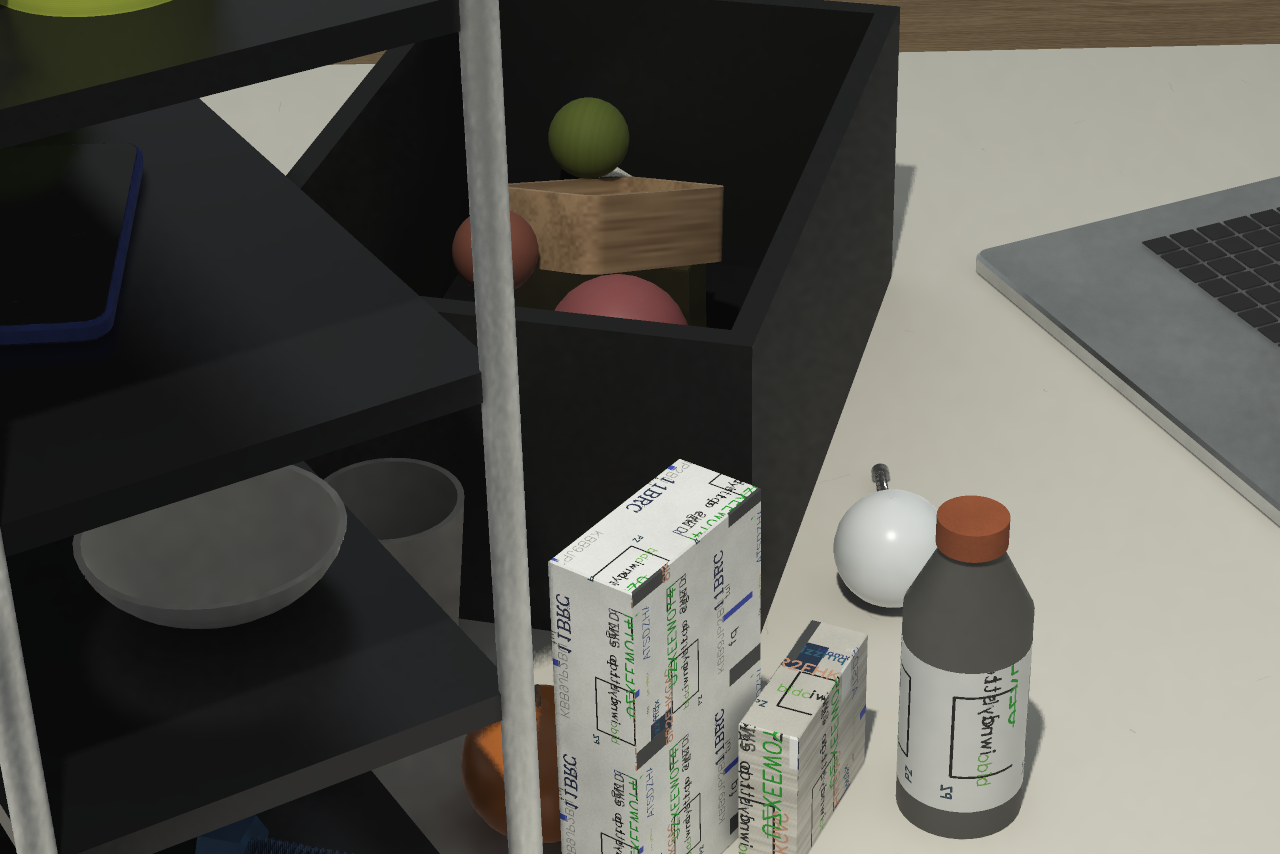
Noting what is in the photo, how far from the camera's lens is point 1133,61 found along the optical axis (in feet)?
6.013

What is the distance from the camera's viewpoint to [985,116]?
1.765 meters

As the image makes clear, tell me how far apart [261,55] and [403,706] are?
0.278 meters

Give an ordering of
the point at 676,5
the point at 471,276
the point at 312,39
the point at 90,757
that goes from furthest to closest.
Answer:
the point at 676,5, the point at 471,276, the point at 90,757, the point at 312,39

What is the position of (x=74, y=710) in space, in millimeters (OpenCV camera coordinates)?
(-210, 105, 1005)

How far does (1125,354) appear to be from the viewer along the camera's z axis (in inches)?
58.31

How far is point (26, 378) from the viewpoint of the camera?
93.7 cm

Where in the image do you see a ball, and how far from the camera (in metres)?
[885,545], 1.272 metres

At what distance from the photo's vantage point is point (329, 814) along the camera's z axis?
3.827ft

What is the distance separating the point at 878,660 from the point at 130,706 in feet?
1.316

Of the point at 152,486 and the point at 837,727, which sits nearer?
the point at 152,486

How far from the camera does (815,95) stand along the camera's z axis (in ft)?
4.998

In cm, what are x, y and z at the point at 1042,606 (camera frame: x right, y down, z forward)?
(19.4, 8.6, 130.5)

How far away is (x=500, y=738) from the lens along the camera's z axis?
1.136 m

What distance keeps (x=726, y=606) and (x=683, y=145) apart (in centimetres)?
52.3

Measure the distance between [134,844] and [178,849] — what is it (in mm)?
204

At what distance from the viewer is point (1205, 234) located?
62.77 inches

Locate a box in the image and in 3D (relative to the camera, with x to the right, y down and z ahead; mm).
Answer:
(657,666), at (7, 94, 1061)

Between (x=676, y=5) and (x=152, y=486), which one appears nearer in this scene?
(x=152, y=486)
